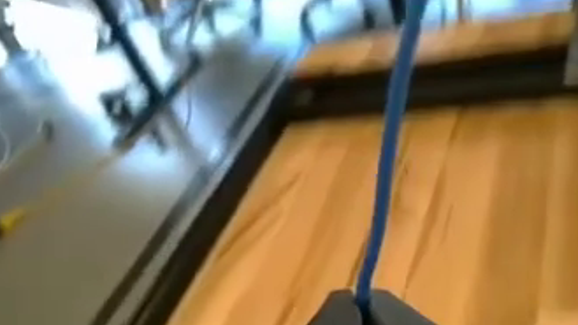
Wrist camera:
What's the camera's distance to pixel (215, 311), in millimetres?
450
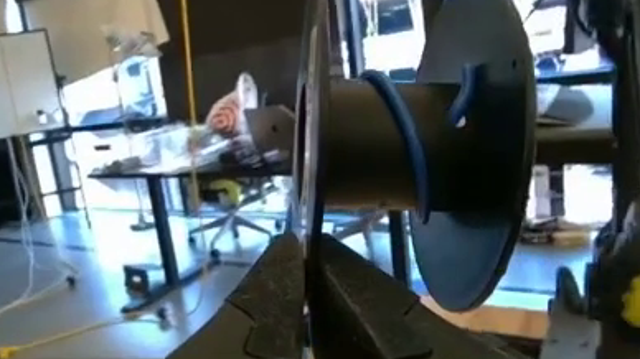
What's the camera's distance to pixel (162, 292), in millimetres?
3150
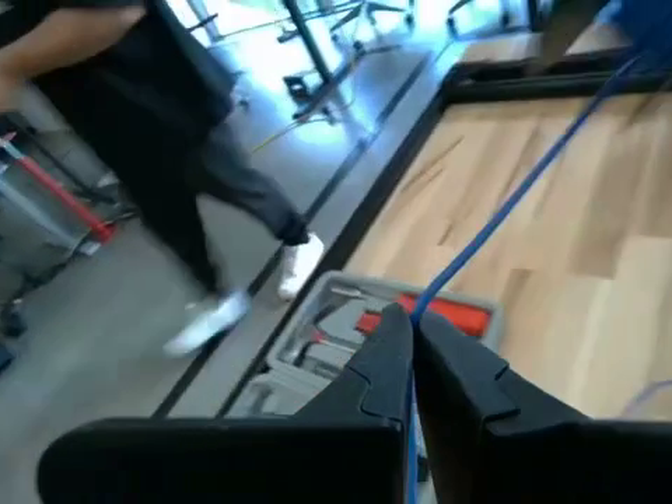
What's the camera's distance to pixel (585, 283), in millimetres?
399
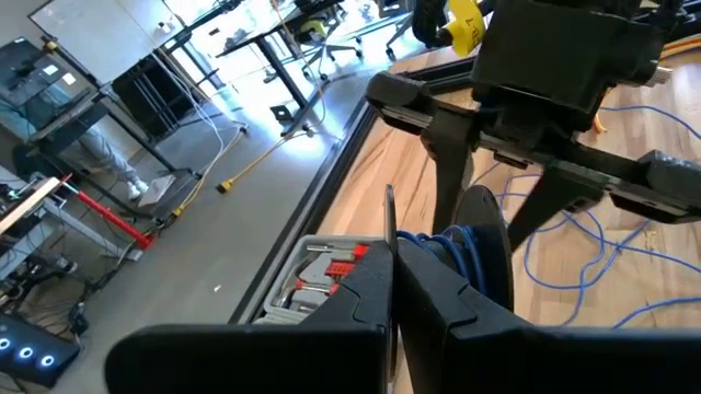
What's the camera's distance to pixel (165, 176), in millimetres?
3393
